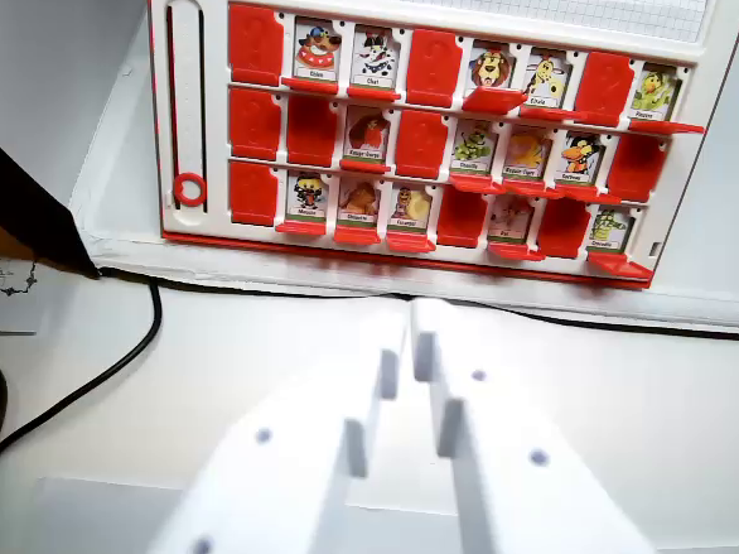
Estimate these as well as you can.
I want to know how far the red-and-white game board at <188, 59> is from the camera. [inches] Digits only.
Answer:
9.2
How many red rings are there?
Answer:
Just one.
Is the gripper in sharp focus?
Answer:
No, the gripper looks blurry and washed out.
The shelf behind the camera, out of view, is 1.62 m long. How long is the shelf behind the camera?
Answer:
The shelf behind the camera is 1.62 m long.
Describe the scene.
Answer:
A red and white board with rows of flip-up animal picture cards sits on a white surface, with some of its red flaps covering their spots. A white gripper reaches in from the bottom of the view. Dark cables run across the white surface.
